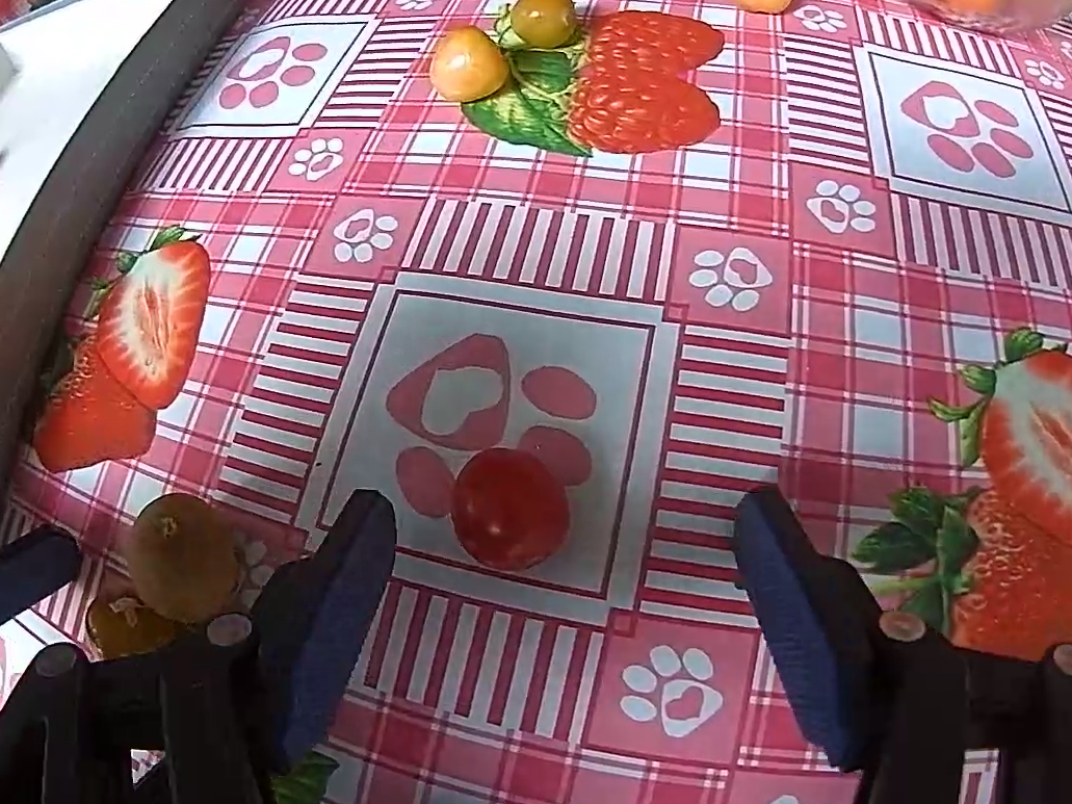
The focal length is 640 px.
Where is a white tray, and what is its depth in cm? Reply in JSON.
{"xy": [60, 105], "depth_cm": 23.3}
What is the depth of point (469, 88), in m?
0.18
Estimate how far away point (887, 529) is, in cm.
11.8
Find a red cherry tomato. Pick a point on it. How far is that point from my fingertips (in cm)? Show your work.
Where the fingertips would meet: pixel (567, 515), depth ≈ 12.9 cm
Red cherry tomato: pixel (512, 518), depth ≈ 11.2 cm
Forward = object depth − fingertip depth = 11.2 − 12.9 = -1.7 cm
Right of the fingertips ≈ -1.0 cm
Down from the fingertips ≈ -0.4 cm
Total distance = √(forward² + right² + down²) = √((-1.7)² + (-1.0)² + (-0.4)²) = 2.0 cm
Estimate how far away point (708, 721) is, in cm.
10.4
